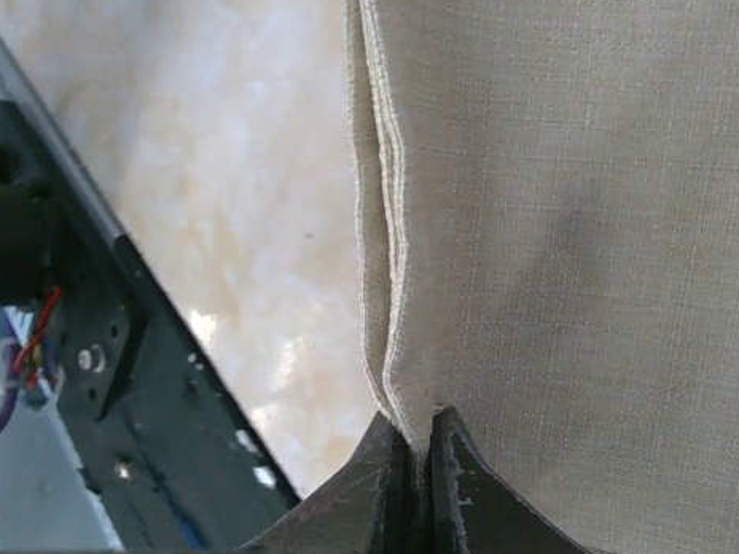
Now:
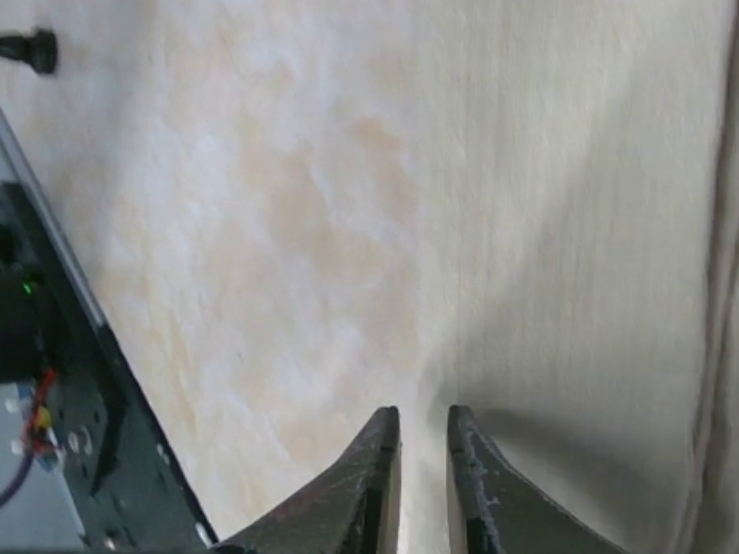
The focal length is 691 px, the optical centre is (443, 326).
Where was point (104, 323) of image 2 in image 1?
[121, 235]
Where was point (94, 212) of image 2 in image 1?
[118, 117]
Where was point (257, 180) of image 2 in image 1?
[344, 45]
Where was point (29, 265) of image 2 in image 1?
[34, 179]
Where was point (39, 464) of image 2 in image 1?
[23, 404]
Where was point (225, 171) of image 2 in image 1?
[302, 42]
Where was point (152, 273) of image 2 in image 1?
[193, 168]
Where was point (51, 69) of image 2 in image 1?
out of view
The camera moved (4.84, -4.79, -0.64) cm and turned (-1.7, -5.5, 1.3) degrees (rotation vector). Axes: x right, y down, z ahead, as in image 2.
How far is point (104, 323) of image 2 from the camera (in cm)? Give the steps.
Same point in image 1: (121, 235)
Lens distortion: small
Corrected for the turn = (121, 235) rotated by (1.7, 5.5, -1.3) degrees = (195, 224)
Shift in y = 224 - 323 = -99 px
Pixels from centre = 224 - 326 = -102 px
Depth = (focal length · move down - pixels from centre · move ahead) / shift = (691 · (-4.79) - (-102) · (-0.64)) / (-99) = (-3309.89 - 65.28) / (-99) = -3375.17 / (-99) = 34.1 cm
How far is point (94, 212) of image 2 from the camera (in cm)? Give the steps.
Same point in image 1: (118, 117)
Lens distortion: small
Corrected for the turn = (118, 117) rotated by (1.7, 5.5, -1.3) degrees = (189, 110)
Shift in y = 110 - 212 = -102 px
Pixels from centre = 110 - 326 = -216 px
Depth = (focal length · move down - pixels from centre · move ahead) / shift = (691 · (-4.79) - (-216) · (-0.64)) / (-102) = (-3309.89 - 138.24) / (-102) = -3448.13 / (-102) = 33.8 cm
